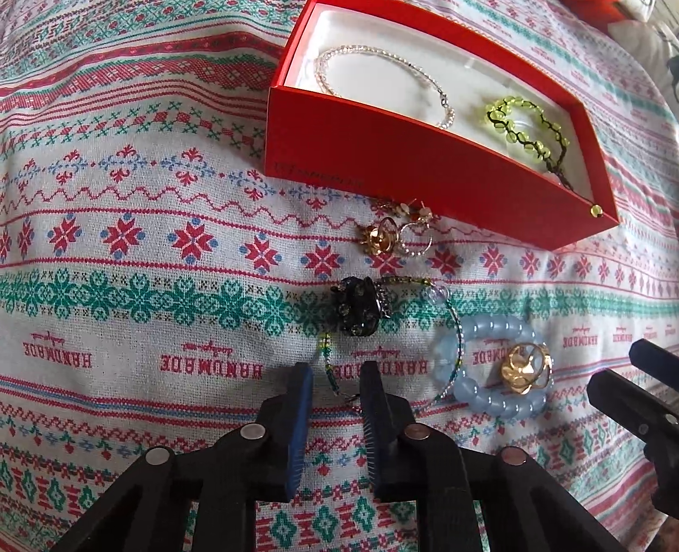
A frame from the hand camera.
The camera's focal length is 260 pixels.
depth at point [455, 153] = 11 centimetres.
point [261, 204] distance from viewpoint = 13 centimetres.
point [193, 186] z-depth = 12 centimetres.
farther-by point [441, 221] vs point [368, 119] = 6 centimetres.
